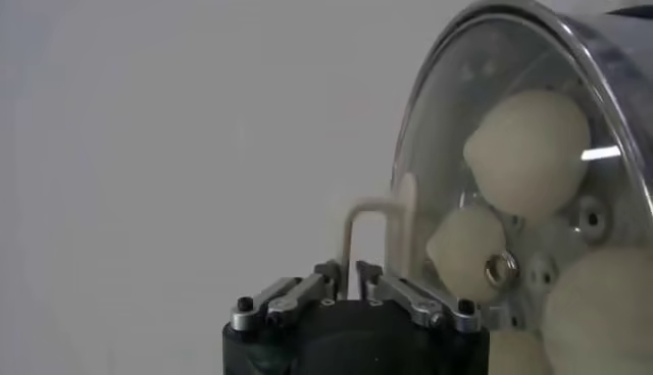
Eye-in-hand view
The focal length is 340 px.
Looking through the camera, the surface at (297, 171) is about five hundred forty-two millimetres away.
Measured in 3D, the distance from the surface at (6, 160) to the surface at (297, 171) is four hundred fifty-nine millimetres.
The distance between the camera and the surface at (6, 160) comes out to five hundred twenty-six millimetres.
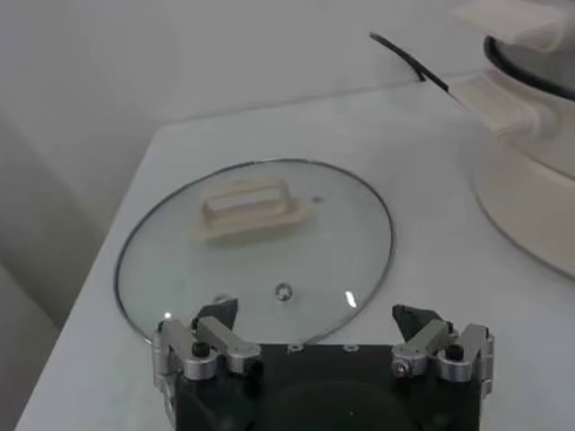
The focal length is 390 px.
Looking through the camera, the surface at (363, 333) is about two hundred ninety-five millimetres away.
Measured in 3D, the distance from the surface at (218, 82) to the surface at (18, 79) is two hundred ninety-six millimetres.
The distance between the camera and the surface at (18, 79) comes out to five hundred eighty-two millimetres.
